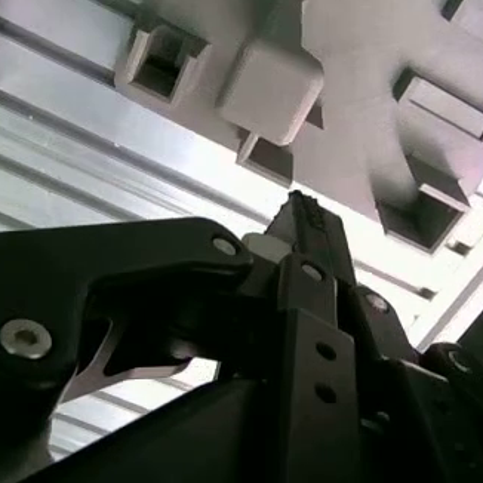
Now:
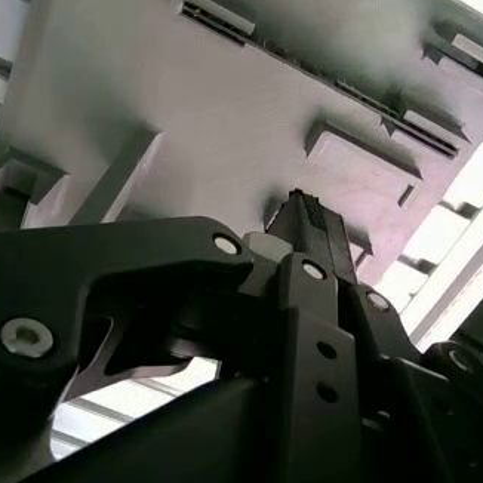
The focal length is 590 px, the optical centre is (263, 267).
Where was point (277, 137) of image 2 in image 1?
[418, 3]
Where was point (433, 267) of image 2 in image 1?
out of view
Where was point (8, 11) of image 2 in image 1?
out of view
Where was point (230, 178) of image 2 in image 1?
[367, 48]
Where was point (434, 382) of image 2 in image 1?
on the gripper
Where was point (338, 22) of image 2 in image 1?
out of view
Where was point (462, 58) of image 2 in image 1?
out of view
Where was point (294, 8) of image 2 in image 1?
out of view
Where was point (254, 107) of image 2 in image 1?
out of view
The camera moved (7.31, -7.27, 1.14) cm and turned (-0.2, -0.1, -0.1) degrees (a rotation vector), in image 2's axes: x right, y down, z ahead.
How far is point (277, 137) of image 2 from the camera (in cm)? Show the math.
In image 1: (418, 3)
Lens distortion: small
Corrected for the turn = (418, 3) rotated by (0.2, 0.1, 0.1) degrees = (420, 1)
Parallax in x = 420 - 277 = 143 px
Pixels from centre = 420 - 263 = 157 px
Depth = (focal length * move right - pixels from centre * move ahead) / parallax = (590 * 7.31 - 157 * 1.14) / 143 = (4312.9 - 178.98) / 143 = 4133.92 / 143 = 28.9 cm
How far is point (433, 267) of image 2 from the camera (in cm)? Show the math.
In image 1: out of view, so can't triangulate
Depth ≈ 33.4 cm
